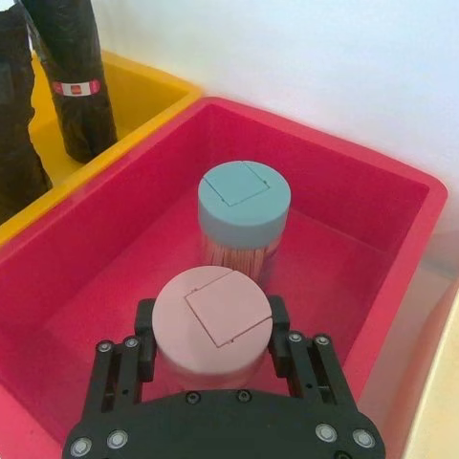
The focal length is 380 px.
Question: check: width of the pink-lidded jar < 90 mm?
Answer: Yes.

Question: Say the depth of the pink-lidded jar.
Answer: Approximately 146 mm.

